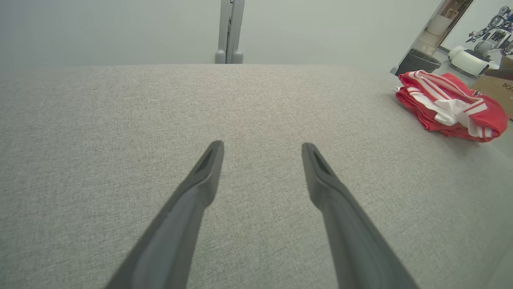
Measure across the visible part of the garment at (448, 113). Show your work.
Real size ~ 10.7 cm
Opposite edges: (442, 133), (459, 80)
Size in the image = sqrt((459 - 442)**2 + (133 - 80)**2) = 56 px
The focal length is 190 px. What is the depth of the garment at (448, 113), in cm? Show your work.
Depth = focal length * real size / size in the image = 190 * 10.7 / 56 = 36.3 cm
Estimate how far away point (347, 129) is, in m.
0.300
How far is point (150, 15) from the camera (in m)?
0.561
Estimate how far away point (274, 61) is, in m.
0.845
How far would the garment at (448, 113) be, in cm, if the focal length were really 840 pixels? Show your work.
Depth = focal length * real size / size in the image = 840 * 10.7 / 56 = 160.5 cm
